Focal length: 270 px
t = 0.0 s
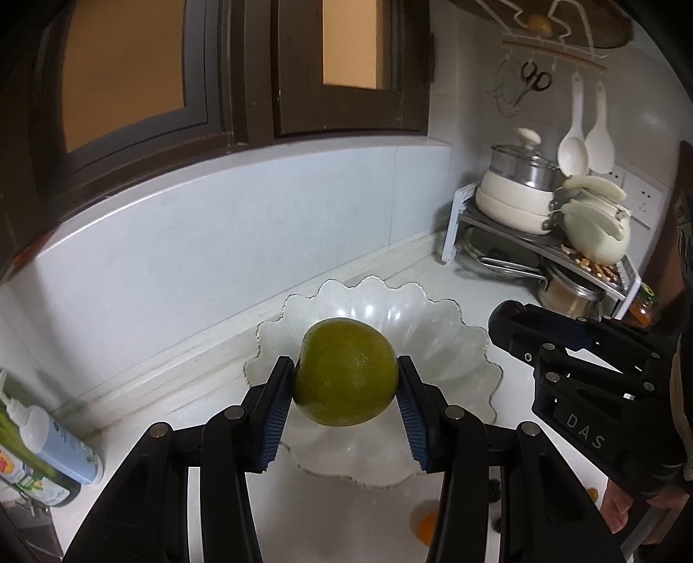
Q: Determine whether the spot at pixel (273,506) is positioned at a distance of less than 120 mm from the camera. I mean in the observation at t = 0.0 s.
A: nope
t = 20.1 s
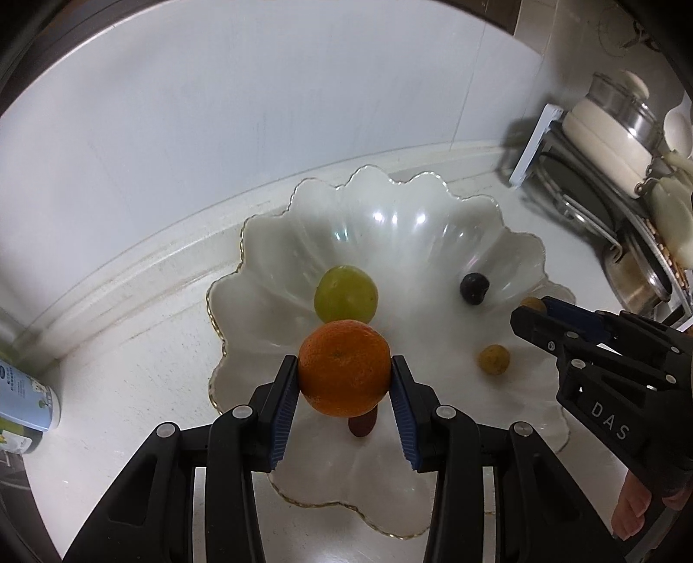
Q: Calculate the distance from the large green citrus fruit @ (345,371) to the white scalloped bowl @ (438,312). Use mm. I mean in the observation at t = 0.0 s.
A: around 287 mm
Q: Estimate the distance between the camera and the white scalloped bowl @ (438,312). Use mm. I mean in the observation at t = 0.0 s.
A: around 351 mm
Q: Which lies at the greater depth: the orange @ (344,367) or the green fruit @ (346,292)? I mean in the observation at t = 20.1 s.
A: the green fruit
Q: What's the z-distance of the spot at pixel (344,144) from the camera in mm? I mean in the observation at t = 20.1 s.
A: around 229 mm
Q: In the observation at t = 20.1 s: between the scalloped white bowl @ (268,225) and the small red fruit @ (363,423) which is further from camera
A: the scalloped white bowl
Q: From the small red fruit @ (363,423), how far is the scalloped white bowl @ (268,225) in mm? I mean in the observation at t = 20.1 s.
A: around 159 mm
